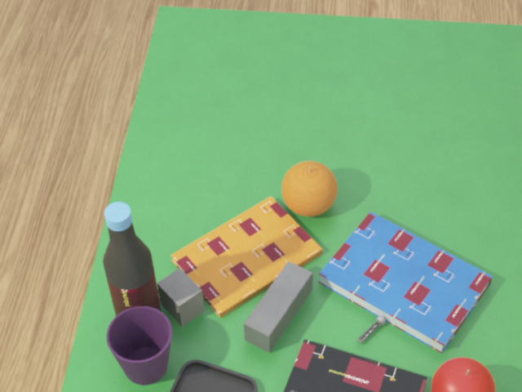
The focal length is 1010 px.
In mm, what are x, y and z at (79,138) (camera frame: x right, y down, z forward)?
(-433, -137, 2411)

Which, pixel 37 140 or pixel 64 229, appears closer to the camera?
pixel 64 229

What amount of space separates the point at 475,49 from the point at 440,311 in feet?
1.75

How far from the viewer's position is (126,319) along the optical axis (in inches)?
50.12

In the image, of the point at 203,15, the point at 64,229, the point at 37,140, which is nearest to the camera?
the point at 203,15

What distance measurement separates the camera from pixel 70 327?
2.08m

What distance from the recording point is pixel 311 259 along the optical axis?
1400 millimetres

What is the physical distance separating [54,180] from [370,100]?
0.99 m

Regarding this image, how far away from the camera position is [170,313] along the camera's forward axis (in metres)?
1.35

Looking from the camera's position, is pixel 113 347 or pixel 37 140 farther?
pixel 37 140

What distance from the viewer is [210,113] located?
1585 millimetres

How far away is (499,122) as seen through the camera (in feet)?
5.12

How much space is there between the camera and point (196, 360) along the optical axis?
51.01 inches

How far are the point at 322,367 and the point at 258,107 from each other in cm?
48.0

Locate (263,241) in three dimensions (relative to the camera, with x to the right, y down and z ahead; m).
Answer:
(0.003, 0.063, 1.412)

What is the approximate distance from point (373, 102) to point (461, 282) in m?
0.37

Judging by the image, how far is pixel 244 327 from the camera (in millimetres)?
1298

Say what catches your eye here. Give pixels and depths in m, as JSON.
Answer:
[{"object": "bottle", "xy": [128, 263], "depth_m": 1.212}]
